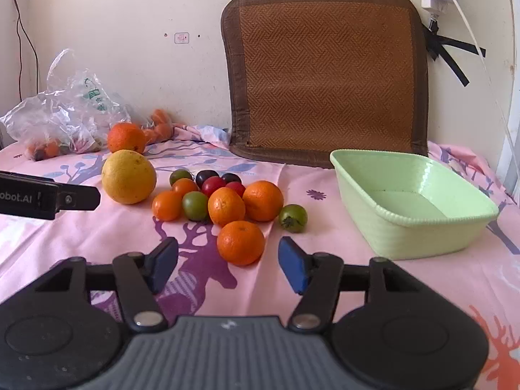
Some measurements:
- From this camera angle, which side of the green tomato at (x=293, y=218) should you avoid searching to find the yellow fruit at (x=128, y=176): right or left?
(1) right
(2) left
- 1
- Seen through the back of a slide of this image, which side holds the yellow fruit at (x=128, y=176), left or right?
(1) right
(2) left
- 1
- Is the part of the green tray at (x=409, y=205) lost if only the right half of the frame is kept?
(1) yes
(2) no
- 2
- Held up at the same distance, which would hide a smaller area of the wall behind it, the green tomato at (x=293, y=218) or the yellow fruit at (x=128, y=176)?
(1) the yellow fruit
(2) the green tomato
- 2
